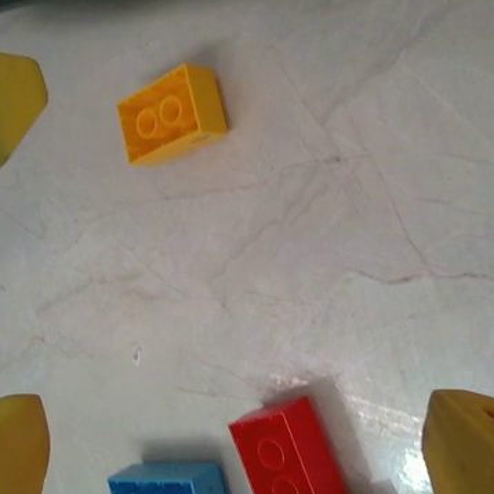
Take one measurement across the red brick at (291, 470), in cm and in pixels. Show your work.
Physical size ≈ 3.7 cm
Edge pixels: (251, 485), (334, 454)
Size in the image = √((334 − 251)² + (485 − 454)²) = 89 px
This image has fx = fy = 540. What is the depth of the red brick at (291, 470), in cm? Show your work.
Distance from the camera = focal length × physical size ÷ size in the image = 540 × 3.7 ÷ 89 = 22.4 cm
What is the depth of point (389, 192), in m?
0.207
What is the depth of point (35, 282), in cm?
35.6
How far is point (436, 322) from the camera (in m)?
0.199
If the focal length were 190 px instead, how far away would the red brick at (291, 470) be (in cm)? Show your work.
Distance from the camera = focal length × physical size ÷ size in the image = 190 × 3.7 ÷ 89 = 7.9 cm
